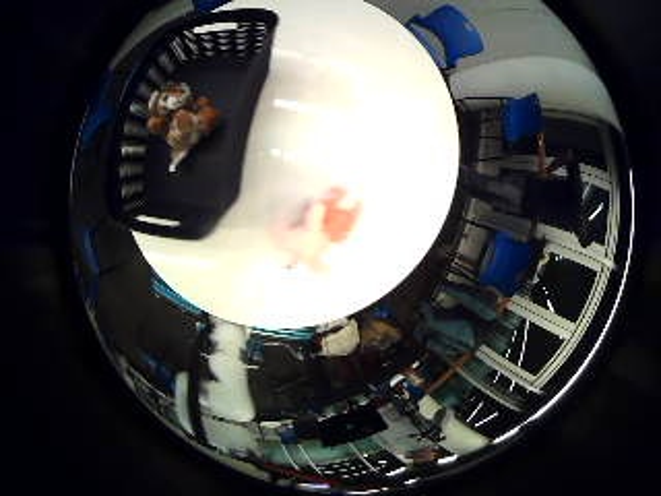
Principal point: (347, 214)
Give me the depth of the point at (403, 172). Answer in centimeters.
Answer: 41.5 cm.
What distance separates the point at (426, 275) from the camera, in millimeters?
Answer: 1849 mm.
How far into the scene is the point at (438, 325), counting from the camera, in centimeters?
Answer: 97.8 cm.
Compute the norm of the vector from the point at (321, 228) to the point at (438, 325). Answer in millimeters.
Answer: 1417 mm.
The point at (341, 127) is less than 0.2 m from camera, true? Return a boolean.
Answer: False
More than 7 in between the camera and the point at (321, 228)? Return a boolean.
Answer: True
